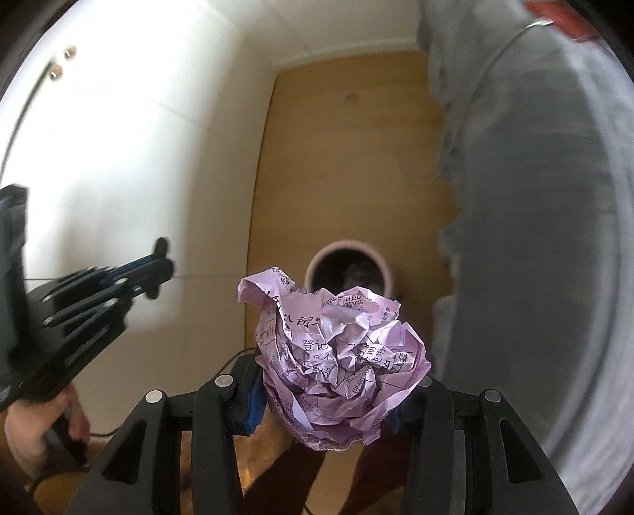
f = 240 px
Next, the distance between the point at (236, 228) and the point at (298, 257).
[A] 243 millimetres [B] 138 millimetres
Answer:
[A] 243 millimetres
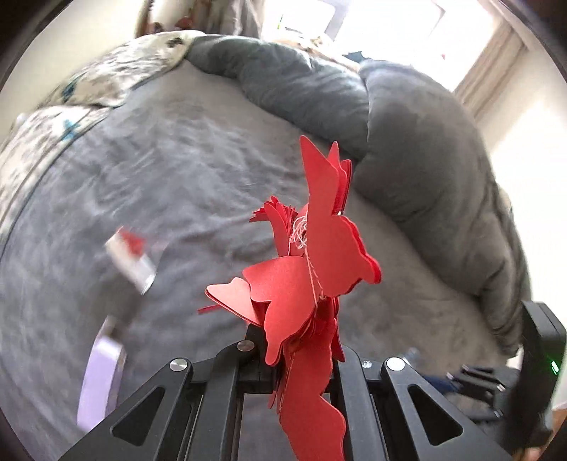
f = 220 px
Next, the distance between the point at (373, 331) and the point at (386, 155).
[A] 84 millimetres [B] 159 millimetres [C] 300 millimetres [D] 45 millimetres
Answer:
[C] 300 millimetres
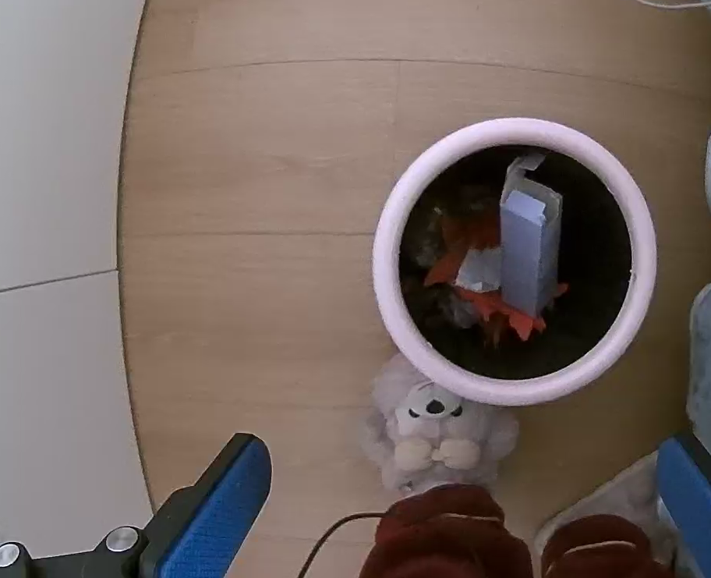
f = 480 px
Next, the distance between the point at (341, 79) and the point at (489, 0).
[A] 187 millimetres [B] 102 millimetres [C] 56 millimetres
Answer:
[A] 187 millimetres
